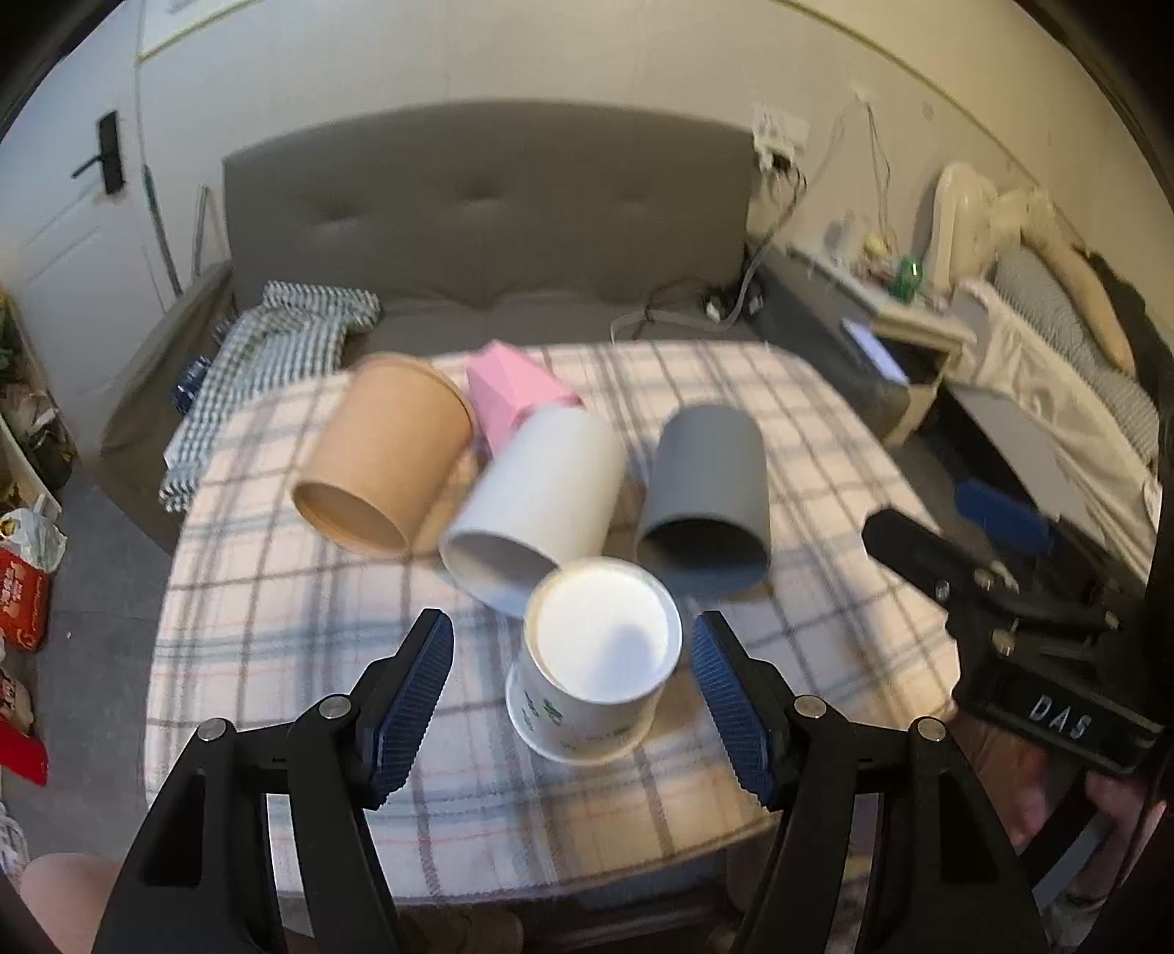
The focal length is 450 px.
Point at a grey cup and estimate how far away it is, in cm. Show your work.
Location: (703, 538)
Endpoints: (703, 405), (703, 594)
Size in the image = 594 − 405 = 189 px
Physical size ≈ 10.8 cm
Depth = focal length × physical size / size in the image = 450 × 10.8 / 189 = 25.7 cm
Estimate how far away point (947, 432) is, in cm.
110.9
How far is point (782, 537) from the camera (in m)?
0.276
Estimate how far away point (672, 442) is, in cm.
24.5
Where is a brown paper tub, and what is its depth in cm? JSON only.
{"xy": [385, 455], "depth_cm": 20.5}
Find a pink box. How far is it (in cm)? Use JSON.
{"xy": [507, 385], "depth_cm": 26.5}
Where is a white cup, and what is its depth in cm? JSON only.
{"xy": [601, 630], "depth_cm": 14.5}
